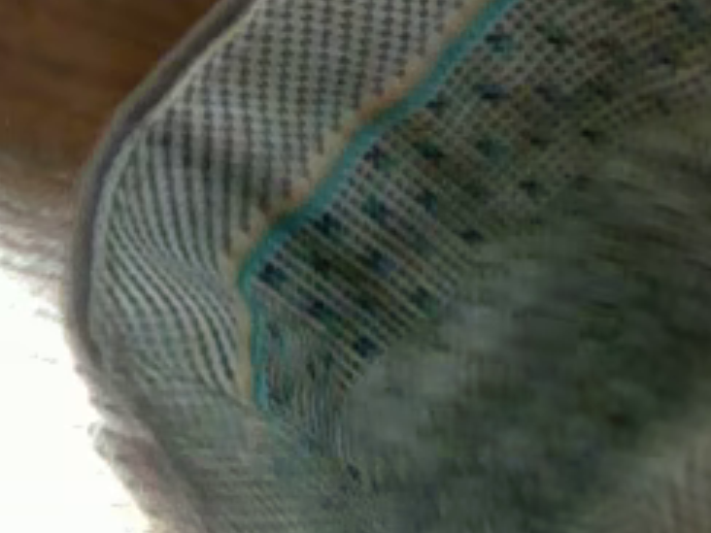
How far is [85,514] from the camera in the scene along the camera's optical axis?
12.8 cm

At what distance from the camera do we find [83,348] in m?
0.118

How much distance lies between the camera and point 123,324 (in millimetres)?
117

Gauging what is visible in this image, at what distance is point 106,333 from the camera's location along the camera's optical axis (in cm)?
11.7

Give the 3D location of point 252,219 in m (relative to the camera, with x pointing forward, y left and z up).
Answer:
(0.115, 0.012, 0.006)

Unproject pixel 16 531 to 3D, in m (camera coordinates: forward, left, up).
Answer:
(0.125, 0.043, -0.034)

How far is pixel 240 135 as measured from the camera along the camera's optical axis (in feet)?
0.363

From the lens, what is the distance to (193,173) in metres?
0.111

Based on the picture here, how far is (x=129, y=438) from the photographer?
0.125 meters

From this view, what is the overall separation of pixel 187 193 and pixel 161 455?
3.7 centimetres

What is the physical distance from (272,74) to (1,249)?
3.6 centimetres

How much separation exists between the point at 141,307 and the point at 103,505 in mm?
30

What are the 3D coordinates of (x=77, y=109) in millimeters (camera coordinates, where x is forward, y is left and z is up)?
(106, 30, 17)

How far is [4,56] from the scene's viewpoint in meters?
0.102

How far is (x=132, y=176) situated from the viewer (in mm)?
110

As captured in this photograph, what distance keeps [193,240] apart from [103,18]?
2.7cm
